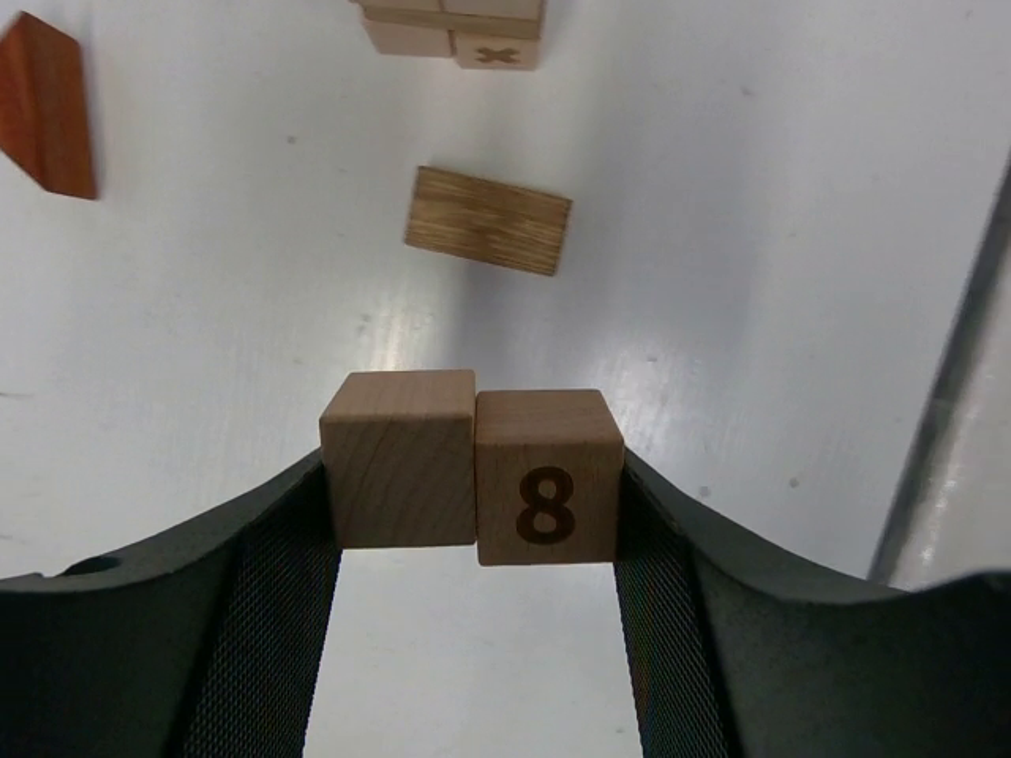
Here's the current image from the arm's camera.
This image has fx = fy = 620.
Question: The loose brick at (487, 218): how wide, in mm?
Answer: approximately 31mm

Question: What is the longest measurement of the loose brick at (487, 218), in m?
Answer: approximately 0.06m

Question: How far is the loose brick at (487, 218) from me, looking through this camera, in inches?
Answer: approximately 9in

